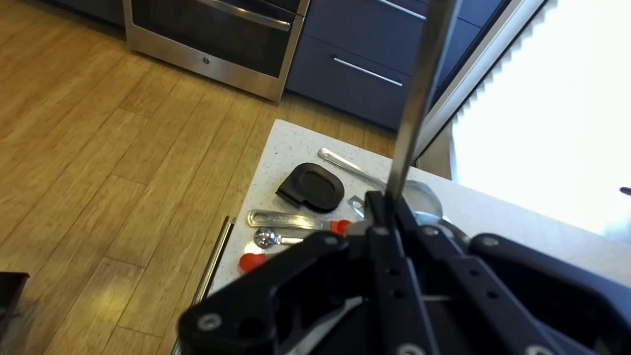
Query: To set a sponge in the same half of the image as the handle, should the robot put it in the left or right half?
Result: right
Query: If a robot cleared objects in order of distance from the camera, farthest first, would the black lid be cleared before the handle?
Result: yes
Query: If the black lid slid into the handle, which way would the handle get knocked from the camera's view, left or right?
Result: right
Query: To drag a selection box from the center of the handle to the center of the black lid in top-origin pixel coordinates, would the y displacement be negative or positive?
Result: positive
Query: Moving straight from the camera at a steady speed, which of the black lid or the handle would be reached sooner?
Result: the handle
